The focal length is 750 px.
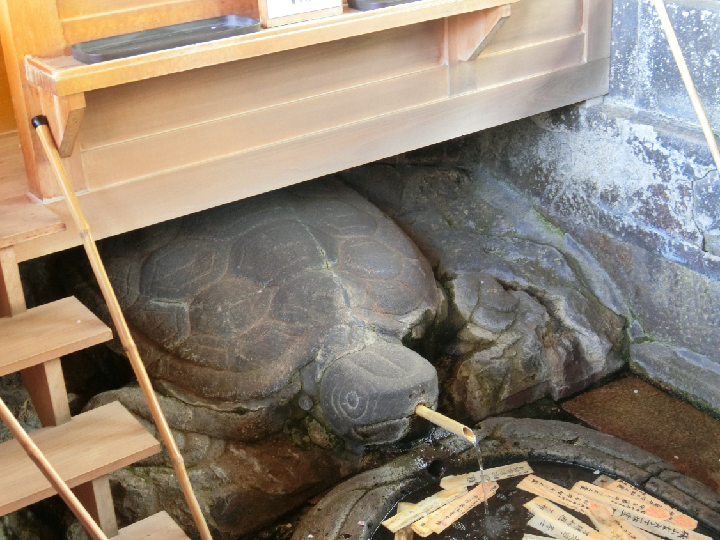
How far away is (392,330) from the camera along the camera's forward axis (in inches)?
128

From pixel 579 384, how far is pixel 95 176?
2519 millimetres

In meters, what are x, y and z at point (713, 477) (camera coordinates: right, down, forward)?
(1.51, 0.89, 3.20)

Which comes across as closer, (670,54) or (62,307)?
(62,307)

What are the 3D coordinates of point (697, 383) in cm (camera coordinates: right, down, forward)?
(165, 56, 366)

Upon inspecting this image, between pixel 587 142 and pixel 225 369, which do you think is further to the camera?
pixel 587 142

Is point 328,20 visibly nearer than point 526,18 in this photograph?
Yes

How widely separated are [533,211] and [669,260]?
0.88 meters

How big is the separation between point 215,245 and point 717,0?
2508 mm

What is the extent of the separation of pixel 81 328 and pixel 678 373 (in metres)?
2.85

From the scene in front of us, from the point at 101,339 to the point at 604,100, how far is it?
2881 mm

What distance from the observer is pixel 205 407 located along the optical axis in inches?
124

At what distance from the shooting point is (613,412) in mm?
3644

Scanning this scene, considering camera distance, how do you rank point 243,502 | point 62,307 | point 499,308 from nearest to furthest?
point 62,307 < point 243,502 < point 499,308

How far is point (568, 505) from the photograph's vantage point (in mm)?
2654

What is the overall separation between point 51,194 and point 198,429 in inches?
45.0

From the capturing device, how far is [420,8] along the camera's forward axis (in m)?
2.83

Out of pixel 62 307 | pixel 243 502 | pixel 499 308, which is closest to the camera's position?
pixel 62 307

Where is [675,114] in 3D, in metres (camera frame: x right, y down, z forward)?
(1.52, -0.75, 3.62)

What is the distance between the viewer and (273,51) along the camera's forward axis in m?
2.57

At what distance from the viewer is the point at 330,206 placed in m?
3.74

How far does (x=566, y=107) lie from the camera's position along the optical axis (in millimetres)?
4027

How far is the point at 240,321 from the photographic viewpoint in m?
3.22
